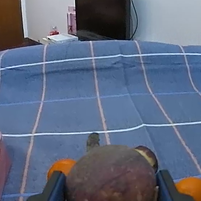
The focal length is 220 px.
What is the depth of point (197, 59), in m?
0.40
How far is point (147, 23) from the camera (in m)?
1.54
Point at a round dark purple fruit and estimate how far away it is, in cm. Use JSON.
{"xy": [112, 188], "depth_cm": 9.5}
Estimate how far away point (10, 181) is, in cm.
19.8
